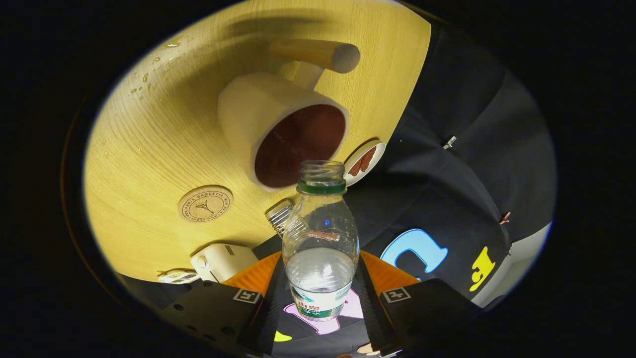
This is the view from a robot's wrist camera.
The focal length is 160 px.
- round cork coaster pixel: (x=205, y=203)
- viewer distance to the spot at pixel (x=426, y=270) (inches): 20.3
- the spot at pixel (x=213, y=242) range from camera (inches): 11.6
